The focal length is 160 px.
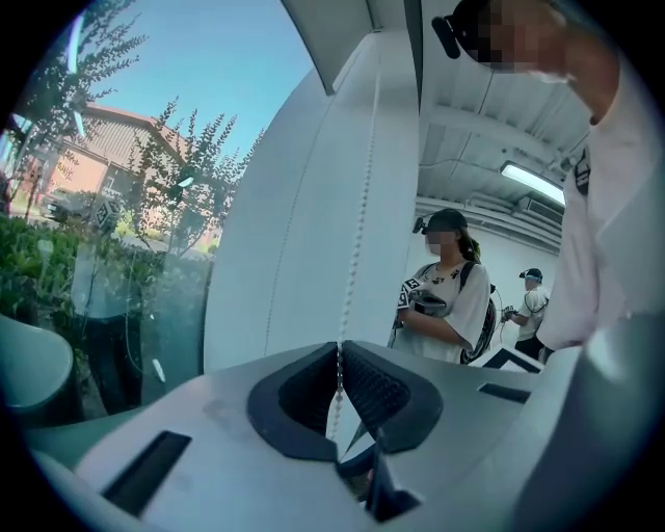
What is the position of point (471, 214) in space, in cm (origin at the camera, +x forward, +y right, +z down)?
(193.3, 213.2, -79.3)

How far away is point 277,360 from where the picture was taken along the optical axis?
0.07 metres

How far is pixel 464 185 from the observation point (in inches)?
73.07

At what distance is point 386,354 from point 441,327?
1.833 feet

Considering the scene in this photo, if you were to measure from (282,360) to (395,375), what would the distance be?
0.06 m

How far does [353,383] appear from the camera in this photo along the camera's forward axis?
0.275 ft

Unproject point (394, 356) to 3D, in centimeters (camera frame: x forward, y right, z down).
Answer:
(7.5, 3.2, 5.0)

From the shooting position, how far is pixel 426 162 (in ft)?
5.74

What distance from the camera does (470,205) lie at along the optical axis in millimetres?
1858

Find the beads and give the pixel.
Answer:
(357, 240)

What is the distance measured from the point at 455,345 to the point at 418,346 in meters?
0.14

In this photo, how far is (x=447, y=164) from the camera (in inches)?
64.50

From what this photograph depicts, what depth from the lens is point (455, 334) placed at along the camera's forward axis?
445 mm

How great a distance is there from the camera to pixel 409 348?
0.53 m
